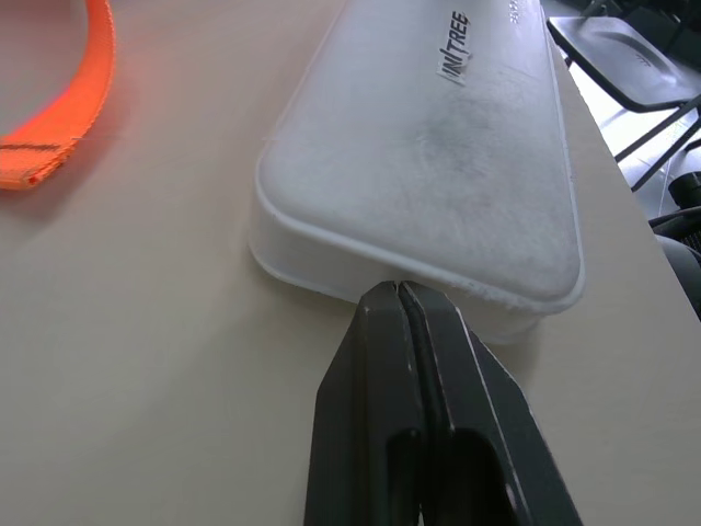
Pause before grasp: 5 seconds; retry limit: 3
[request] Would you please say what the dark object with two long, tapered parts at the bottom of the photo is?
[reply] It is a black gripper with its two fingers closed together.
[request] Please tell me the depth of point [530, 223] as seen from the camera. Answer in a sentence.
[reply] From the viewpoint of this photo, point [530, 223] is 4.4 inches away.
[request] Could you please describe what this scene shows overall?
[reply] A black two-fingered gripper reaches over a beige tabletop, with its closed tips close to a pale, rounded case. A curved orange strip lies on the left side of the table. Past the table's edge, a chair and part of the floor can be seen.
[request] What is the depth value of point [276, 255]? Answer in a sentence.
[reply] Seen from the camera, point [276, 255] lies at a depth of 4.2 inches.
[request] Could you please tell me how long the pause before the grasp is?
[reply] 5 seconds
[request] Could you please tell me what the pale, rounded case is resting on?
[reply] A beige tabletop
[request] Would point [469, 116] be more than 3 inches from the camera in this shot? Return a boolean.
[reply] True
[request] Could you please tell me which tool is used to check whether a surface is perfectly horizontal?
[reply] A spirit level
[request] i need the depth for the box located at [438, 153]
Answer in a sentence.
[reply] The camera is separated from the box located at [438, 153] by 4.5 inches.
